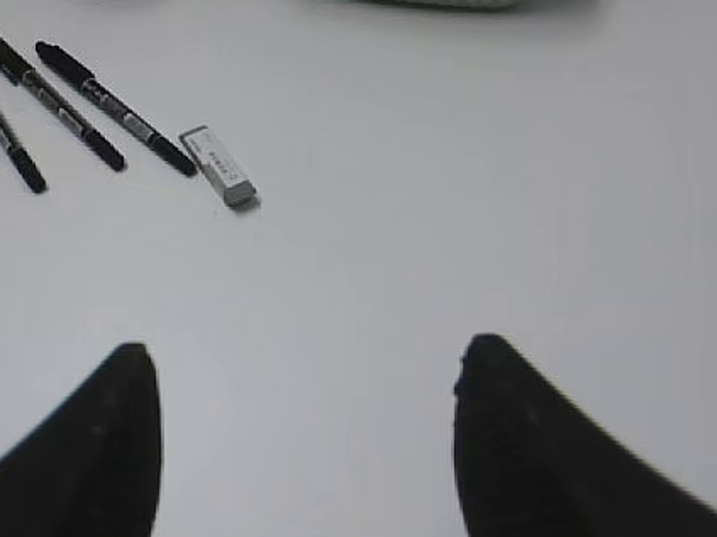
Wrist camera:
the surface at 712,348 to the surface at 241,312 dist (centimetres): 20.9
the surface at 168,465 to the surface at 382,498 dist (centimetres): 8.6
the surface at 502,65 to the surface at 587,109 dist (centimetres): 5.4
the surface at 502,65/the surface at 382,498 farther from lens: surface at 502,65
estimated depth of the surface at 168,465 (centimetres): 33.6
